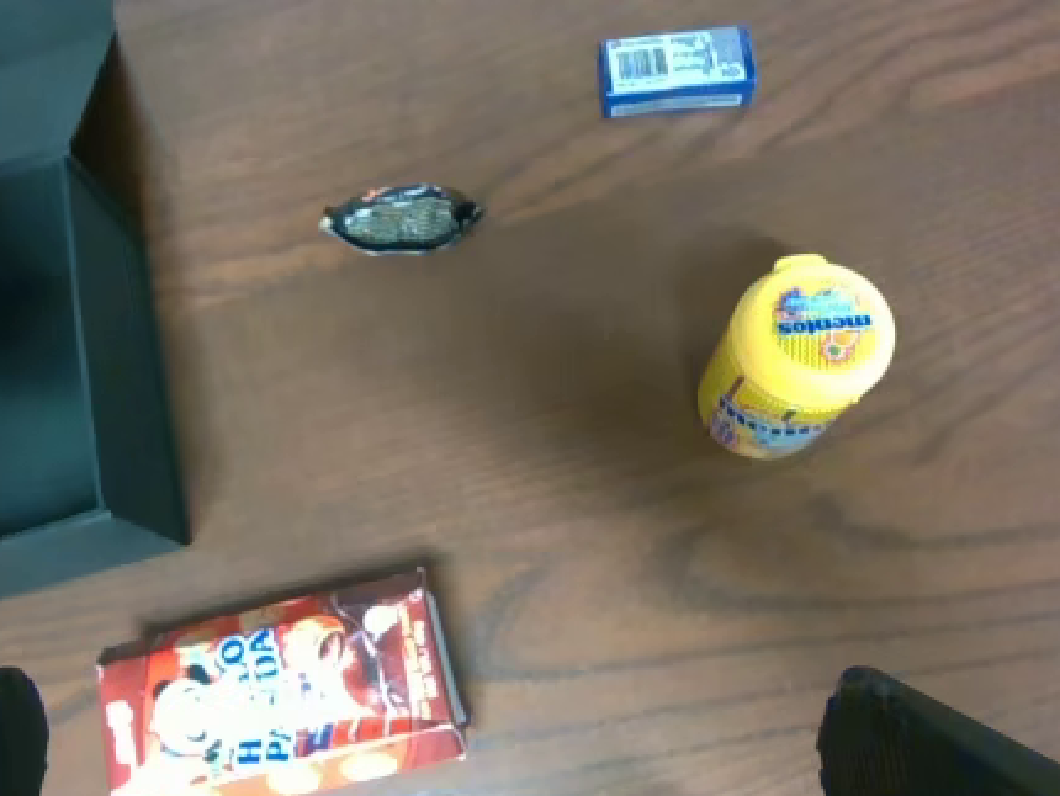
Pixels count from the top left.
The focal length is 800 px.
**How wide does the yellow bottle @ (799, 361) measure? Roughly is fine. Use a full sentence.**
The real-world width of the yellow bottle @ (799, 361) is close to 2 inches.

